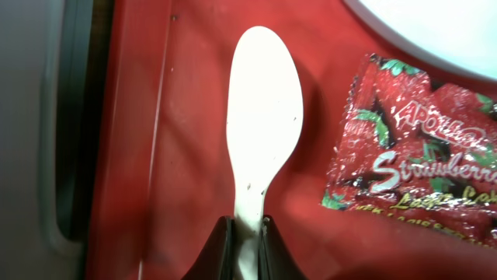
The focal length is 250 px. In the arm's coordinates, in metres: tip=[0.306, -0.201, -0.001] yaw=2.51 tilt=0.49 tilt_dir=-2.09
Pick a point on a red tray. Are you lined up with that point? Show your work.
Red tray: pixel (165, 190)
Where the gripper would land: (246, 230)
Error right in the image ≈ -0.034 m
Error up in the image ≈ 0.013 m
Image right, in the arm's axes = (cos(yaw), sin(yaw)) = (cos(2.51), sin(2.51)) = (-0.807, 0.590)
Image up, in the arm's axes = (-sin(yaw), cos(yaw)) = (-0.590, -0.807)
Move = error right × image right + error up × image up = -0.034 × (-0.807, 0.590) + 0.013 × (-0.590, -0.807) = (0.020, -0.031) m
Target = tip + move = (0.306, -0.201) + (0.020, -0.031) = (0.326, -0.232) m
Distance to move = √(0.020² + (-0.031)²) = 0.037 m
Lined up (within 0.02 m)? 0.037 ≥ 0.02, so no
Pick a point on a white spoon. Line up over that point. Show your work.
White spoon: pixel (265, 98)
Where the gripper would land: (246, 230)
Error right in the image ≈ 0.008 m
Error up in the image ≈ 0.049 m
Image right, in the arm's axes = (cos(yaw), sin(yaw)) = (cos(2.51), sin(2.51)) = (-0.807, 0.590)
Image up, in the arm's axes = (-sin(yaw), cos(yaw)) = (-0.590, -0.807)
Move = error right × image right + error up × image up = 0.008 × (-0.807, 0.590) + 0.049 × (-0.590, -0.807) = (-0.035, -0.035) m
Target = tip + move = (0.306, -0.201) + (-0.035, -0.035) = (0.271, -0.236) m
Distance to move = √((-0.035)² + (-0.035)²) = 0.049 m
Already lined up (within 0.02 m)? 0.049 ≥ 0.02, so no
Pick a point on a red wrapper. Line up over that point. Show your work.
Red wrapper: pixel (413, 171)
Where the gripper would land: (246, 230)
Error right in the image ≈ 0.058 m
Error up in the image ≈ 0.024 m
Image right, in the arm's axes = (cos(yaw), sin(yaw)) = (cos(2.51), sin(2.51)) = (-0.807, 0.590)
Image up, in the arm's axes = (-sin(yaw), cos(yaw)) = (-0.590, -0.807)
Move = error right × image right + error up × image up = 0.058 × (-0.807, 0.590) + 0.024 × (-0.590, -0.807) = (-0.061, 0.015) m
Target = tip + move = (0.306, -0.201) + (-0.061, 0.015) = (0.245, -0.186) m
Distance to move = √((-0.061)² + 0.015²) = 0.063 m
Already lined up (within 0.02 m)? 0.063 ≥ 0.02, so no
